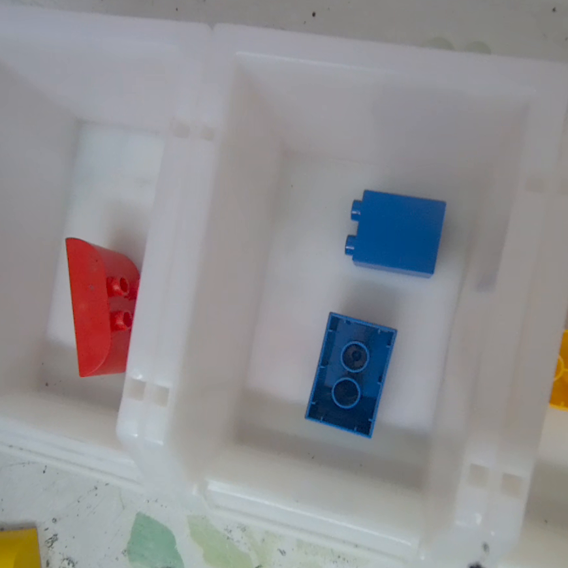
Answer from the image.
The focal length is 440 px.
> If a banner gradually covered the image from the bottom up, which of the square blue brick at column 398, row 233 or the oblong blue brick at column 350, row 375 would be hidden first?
the oblong blue brick
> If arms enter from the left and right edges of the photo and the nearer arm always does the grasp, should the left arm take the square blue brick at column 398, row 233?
no
